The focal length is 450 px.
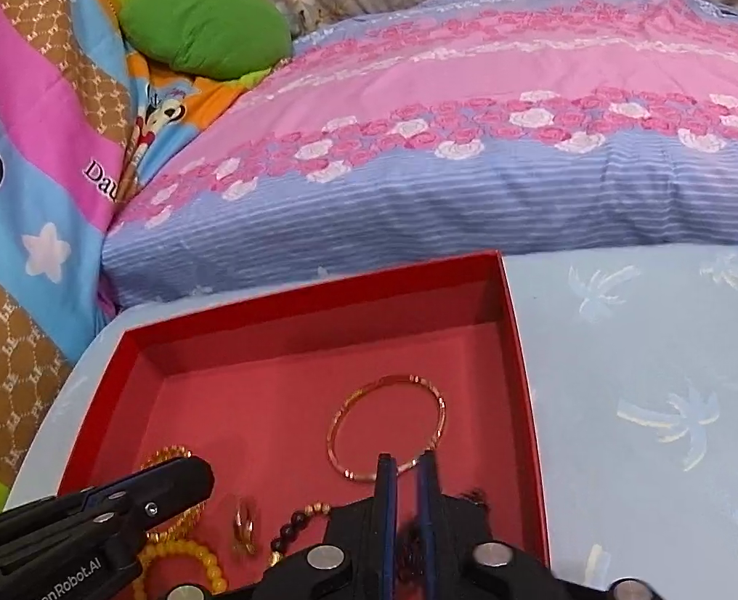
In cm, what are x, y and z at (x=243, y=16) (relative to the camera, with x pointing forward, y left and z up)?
(71.8, 24.7, 55.0)

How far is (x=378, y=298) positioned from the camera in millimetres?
235

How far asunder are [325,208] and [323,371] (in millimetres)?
140

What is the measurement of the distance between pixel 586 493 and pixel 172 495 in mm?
164

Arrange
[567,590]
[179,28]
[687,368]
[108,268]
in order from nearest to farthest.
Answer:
1. [567,590]
2. [687,368]
3. [108,268]
4. [179,28]

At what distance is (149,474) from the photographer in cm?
14.6

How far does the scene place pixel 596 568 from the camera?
133 mm

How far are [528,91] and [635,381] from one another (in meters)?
0.316

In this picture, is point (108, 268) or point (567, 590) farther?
point (108, 268)

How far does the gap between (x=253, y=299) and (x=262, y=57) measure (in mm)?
707

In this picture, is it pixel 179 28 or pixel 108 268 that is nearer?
pixel 108 268

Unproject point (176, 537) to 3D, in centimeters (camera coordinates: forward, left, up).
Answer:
(20.0, 10.6, -12.1)

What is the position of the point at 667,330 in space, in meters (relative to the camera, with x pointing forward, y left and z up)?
(0.197, -0.154, -0.012)

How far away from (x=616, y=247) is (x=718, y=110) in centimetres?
22.0

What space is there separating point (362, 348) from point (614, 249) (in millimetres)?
168

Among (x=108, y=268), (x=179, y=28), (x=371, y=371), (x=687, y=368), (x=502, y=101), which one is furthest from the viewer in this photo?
(x=179, y=28)

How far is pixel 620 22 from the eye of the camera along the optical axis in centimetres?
55.3

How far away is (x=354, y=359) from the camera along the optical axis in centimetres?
25.1

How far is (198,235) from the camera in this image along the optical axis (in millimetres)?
385

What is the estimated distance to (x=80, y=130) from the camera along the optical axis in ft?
1.456

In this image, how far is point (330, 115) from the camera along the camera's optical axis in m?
0.469

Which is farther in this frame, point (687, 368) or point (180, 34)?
point (180, 34)

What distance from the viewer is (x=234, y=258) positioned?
387mm
